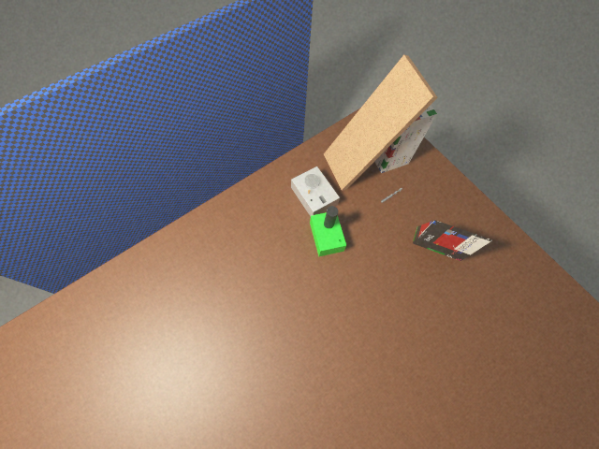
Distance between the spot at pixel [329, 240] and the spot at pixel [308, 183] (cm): 12.6
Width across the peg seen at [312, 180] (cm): 3.1
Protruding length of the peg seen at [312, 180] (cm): 0.7
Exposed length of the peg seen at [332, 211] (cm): 5.8
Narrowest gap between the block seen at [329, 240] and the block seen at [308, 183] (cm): 0.7
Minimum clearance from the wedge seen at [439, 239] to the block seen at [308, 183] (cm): 16.8
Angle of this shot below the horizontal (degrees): 67
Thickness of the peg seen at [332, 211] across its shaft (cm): 2.1
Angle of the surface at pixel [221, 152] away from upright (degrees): 0
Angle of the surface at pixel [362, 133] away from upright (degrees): 29
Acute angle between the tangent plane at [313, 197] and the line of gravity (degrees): 88
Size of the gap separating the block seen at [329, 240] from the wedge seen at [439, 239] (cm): 14.1
